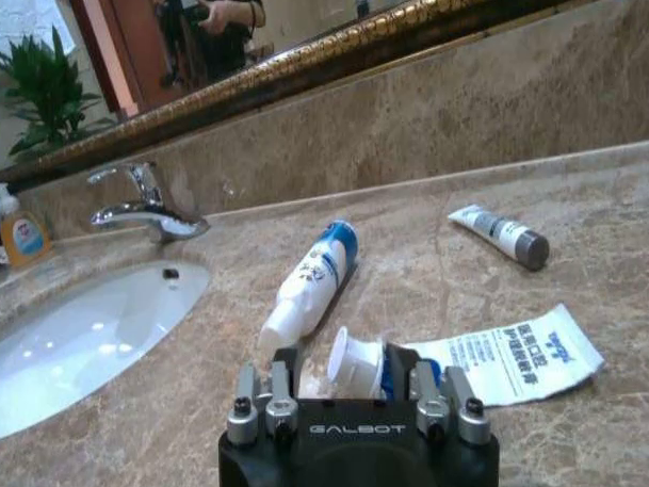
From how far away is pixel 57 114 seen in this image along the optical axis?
1.110 meters

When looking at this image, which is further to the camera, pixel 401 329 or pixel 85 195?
pixel 85 195

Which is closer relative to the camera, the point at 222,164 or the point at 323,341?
the point at 323,341

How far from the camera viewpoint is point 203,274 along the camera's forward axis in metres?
0.509

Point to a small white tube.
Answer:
(357,366)

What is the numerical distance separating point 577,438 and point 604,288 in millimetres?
111

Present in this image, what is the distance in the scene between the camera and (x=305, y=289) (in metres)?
0.282

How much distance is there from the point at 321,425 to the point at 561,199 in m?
0.333

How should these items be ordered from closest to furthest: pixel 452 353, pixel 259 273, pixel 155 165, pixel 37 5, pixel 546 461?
pixel 546 461, pixel 452 353, pixel 259 273, pixel 155 165, pixel 37 5

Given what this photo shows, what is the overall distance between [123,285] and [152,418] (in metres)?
0.407

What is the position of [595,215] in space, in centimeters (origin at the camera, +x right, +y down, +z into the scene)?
(24.2, -1.9, 30.6)

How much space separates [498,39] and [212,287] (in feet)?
1.356

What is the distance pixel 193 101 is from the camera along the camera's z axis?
0.618 meters

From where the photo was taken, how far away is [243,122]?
1.971 ft

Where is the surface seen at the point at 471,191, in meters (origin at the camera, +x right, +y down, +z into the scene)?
(0.179, -0.047, 0.421)

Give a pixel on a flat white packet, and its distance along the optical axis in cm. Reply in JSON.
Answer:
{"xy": [506, 356], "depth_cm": 21.3}

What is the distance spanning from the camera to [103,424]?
29.4cm

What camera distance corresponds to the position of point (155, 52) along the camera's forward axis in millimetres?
2150

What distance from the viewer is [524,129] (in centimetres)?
42.7

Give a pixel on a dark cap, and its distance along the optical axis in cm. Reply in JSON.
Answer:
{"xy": [533, 250], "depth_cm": 26.7}
